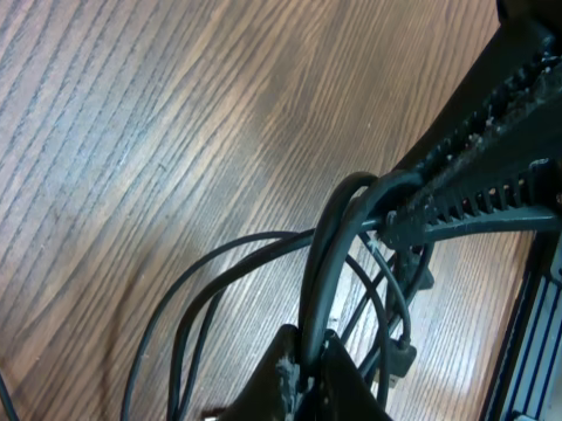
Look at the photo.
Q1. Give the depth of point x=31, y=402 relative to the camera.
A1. Somewhere near 22.2 cm.

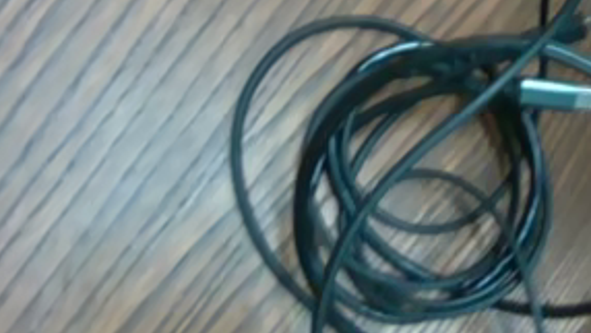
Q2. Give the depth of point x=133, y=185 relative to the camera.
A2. Somewhere near 25.3 cm.

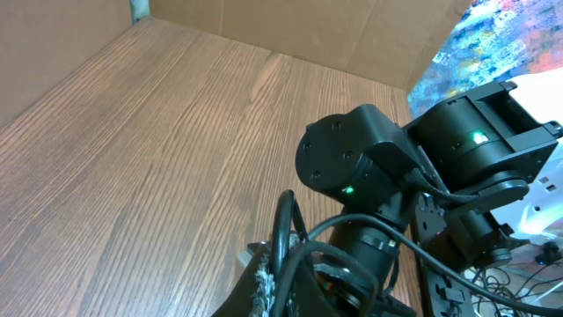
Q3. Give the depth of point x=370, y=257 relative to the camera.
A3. Somewhere near 23.2 cm.

